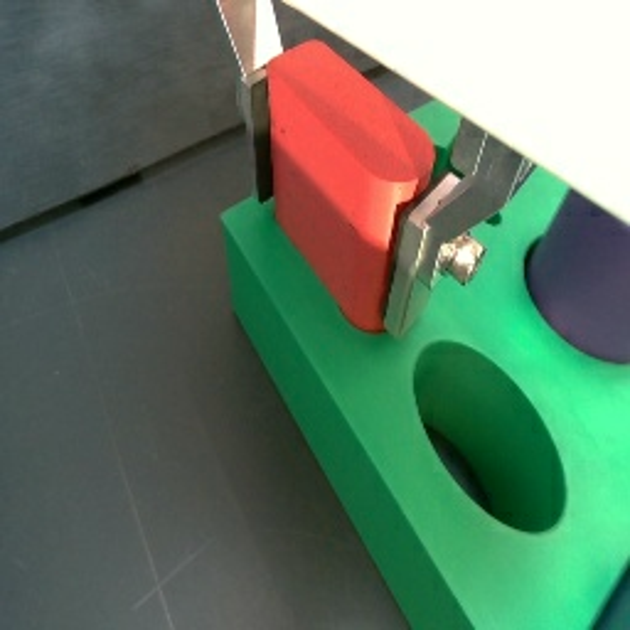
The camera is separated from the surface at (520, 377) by 136mm.
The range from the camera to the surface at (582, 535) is 112mm.
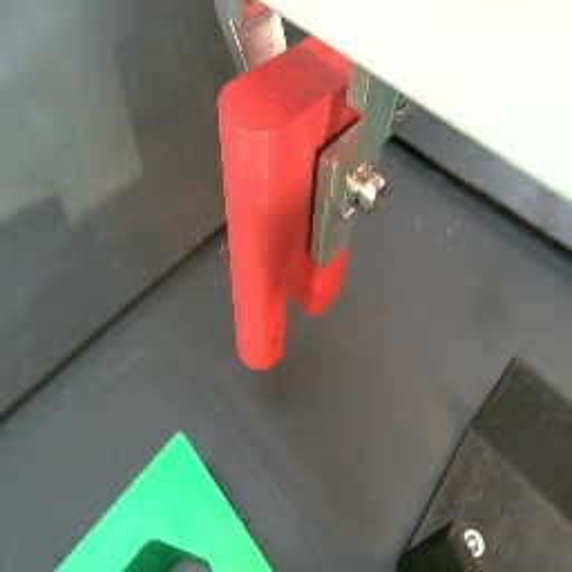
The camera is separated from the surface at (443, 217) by 297mm.
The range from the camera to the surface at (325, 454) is 211mm.
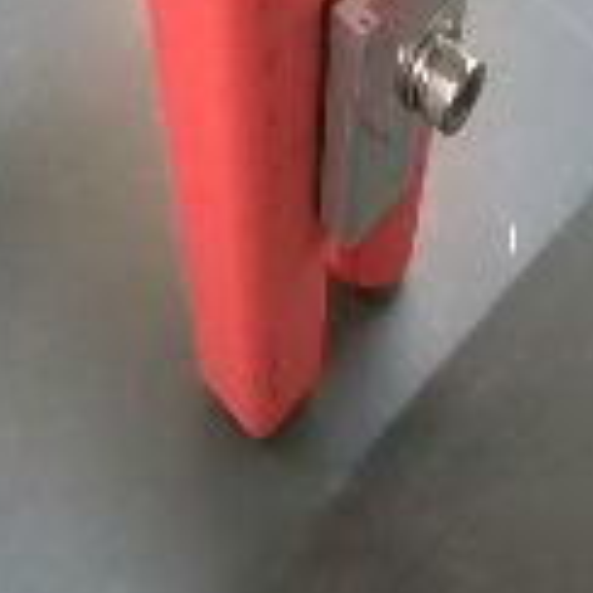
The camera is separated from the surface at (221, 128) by 123mm.
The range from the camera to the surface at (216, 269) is 152mm.
